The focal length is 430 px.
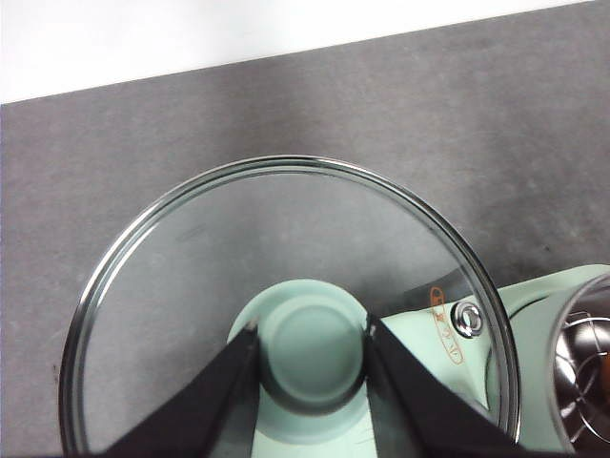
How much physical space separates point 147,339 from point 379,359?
0.33 metres

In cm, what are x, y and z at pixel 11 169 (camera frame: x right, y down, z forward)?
(-29.4, -5.9, 42.5)

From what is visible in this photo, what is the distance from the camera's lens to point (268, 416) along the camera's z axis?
116mm

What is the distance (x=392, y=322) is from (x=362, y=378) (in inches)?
2.29

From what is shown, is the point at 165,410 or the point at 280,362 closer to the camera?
the point at 165,410

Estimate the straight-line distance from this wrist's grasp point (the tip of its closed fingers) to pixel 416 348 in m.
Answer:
0.06

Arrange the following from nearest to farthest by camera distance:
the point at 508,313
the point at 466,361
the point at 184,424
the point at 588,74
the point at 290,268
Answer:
the point at 184,424, the point at 466,361, the point at 508,313, the point at 290,268, the point at 588,74

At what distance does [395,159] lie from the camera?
0.45 meters

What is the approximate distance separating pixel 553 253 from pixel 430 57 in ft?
0.84

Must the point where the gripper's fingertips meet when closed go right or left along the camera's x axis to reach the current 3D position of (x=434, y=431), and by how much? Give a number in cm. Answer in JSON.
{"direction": "right", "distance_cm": 1.9}

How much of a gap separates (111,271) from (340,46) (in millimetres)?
431

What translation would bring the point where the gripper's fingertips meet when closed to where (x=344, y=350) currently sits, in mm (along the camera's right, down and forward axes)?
(7, 1, -14)

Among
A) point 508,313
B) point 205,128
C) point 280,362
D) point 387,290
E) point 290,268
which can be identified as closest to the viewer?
point 280,362

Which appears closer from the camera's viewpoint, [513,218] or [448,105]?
[513,218]

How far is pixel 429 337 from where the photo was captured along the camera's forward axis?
16.1 cm

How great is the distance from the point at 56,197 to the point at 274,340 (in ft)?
1.29

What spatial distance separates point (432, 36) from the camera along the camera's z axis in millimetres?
517

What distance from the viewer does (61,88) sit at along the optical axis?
45.3cm

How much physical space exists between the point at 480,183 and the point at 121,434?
400mm

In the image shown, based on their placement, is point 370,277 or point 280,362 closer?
point 280,362

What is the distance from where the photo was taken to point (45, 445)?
1.130ft

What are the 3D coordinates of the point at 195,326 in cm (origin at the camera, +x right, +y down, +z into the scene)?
(-10.6, 8.9, 39.5)

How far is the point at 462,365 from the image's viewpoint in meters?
0.16

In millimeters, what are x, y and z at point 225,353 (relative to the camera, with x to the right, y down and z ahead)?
(-20, 28, 100)

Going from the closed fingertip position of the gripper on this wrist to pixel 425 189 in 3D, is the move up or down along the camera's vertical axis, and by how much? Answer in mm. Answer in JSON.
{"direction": "up", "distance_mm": 71}

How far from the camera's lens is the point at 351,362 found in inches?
4.26

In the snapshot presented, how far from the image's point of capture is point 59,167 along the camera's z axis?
0.43 m
